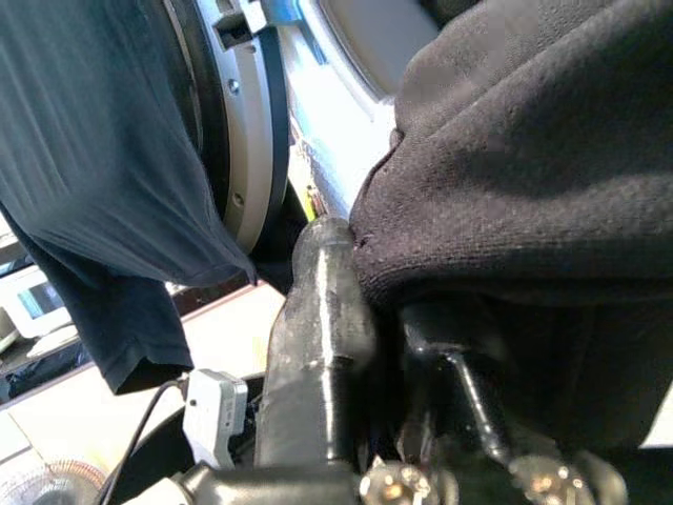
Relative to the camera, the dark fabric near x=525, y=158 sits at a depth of 59 mm.
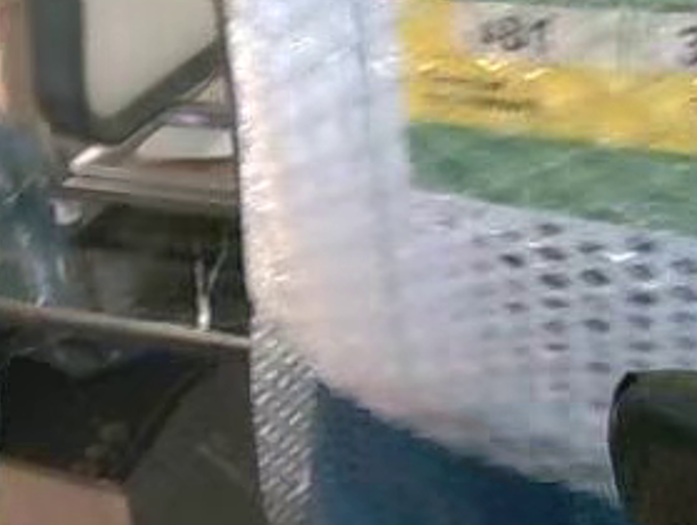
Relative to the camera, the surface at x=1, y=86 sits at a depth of 371 mm.
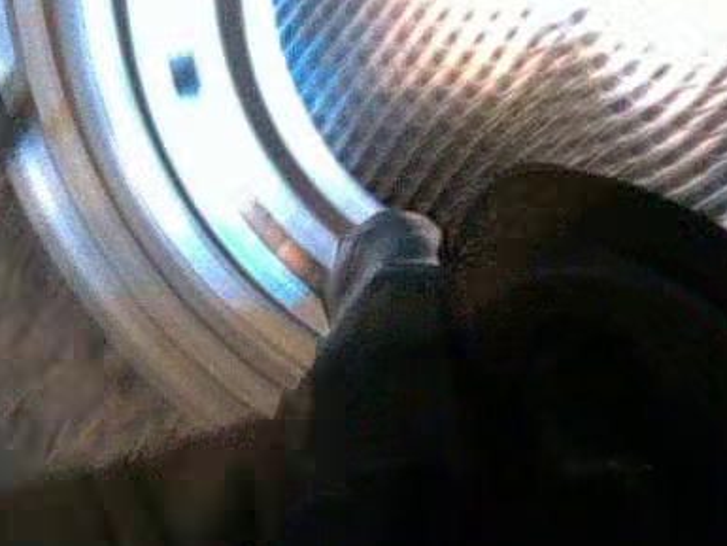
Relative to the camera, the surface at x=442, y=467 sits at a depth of 77 mm.
